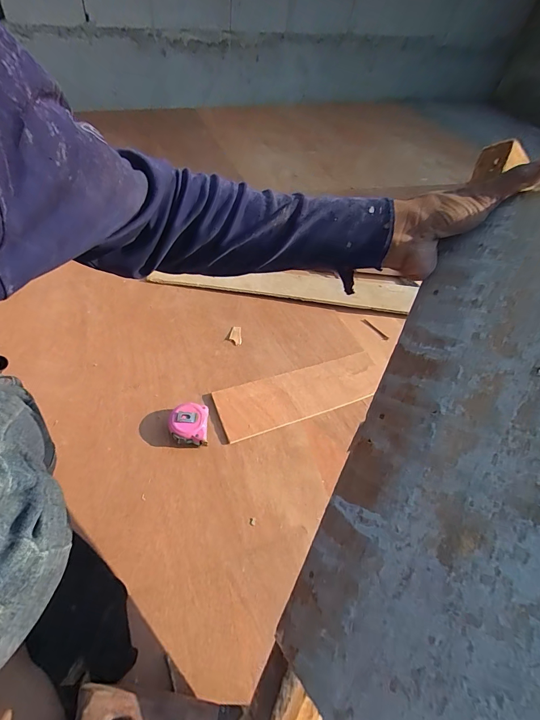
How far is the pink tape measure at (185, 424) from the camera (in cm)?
58.7
